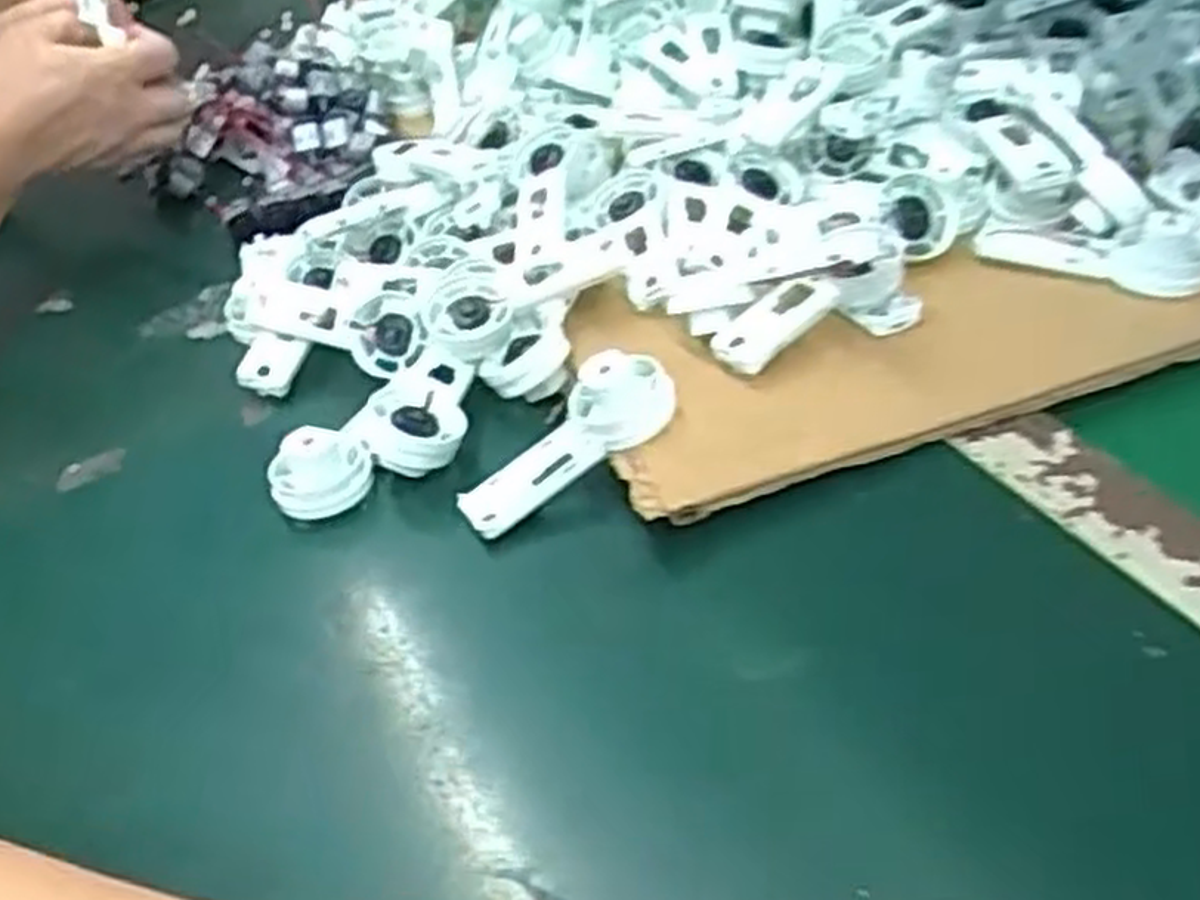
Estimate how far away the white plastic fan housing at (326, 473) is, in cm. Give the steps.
Edges: (266, 473), (373, 473)
Real size ≈ 4.4 cm
Size in the image = 373 − 266 = 107 px
Focal length ≈ 1160 px
Depth = focal length × real size ÷ size in the image = 1160 × 4.4 ÷ 107 = 47.7 cm
